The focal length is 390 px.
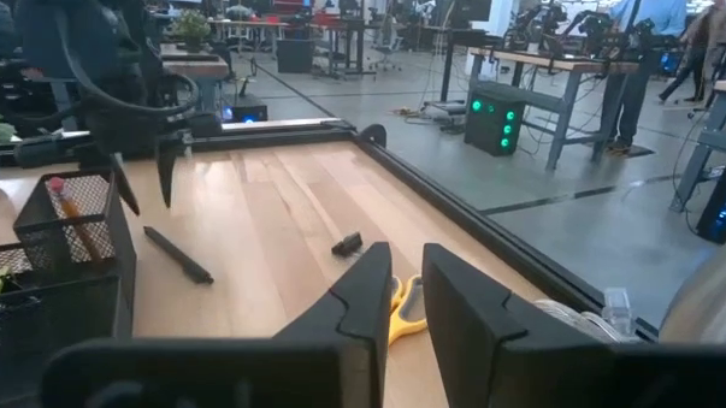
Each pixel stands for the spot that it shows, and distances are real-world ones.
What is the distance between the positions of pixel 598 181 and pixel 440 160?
1.238 meters

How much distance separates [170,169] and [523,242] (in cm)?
40.1

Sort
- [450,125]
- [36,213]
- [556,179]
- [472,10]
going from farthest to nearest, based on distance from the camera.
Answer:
[450,125] > [472,10] > [556,179] > [36,213]

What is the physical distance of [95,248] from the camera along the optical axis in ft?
1.001

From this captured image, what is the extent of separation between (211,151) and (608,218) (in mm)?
2545

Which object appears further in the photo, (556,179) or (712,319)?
(556,179)

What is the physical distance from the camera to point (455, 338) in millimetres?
80

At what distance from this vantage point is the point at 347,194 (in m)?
0.581

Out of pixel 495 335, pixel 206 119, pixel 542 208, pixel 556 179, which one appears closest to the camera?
pixel 495 335

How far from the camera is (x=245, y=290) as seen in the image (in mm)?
372

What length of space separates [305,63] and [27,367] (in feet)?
15.733

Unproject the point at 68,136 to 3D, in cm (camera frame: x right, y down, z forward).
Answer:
(-28.6, -6.5, 38.3)

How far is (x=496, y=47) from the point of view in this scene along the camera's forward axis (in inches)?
124.38

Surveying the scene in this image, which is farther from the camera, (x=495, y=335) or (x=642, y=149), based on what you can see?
(x=642, y=149)

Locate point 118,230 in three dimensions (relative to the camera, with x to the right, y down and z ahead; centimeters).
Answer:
(-20.7, 2.2, 33.4)

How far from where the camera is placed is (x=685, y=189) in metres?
2.651

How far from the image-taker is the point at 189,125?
1.341ft

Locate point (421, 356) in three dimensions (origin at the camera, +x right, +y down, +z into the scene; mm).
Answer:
(46, 119, 304)

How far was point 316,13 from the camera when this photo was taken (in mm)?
4453

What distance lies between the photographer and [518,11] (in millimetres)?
3174

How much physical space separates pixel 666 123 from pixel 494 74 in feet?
6.195

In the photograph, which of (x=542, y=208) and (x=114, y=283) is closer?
(x=114, y=283)

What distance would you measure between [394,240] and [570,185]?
9.516 feet
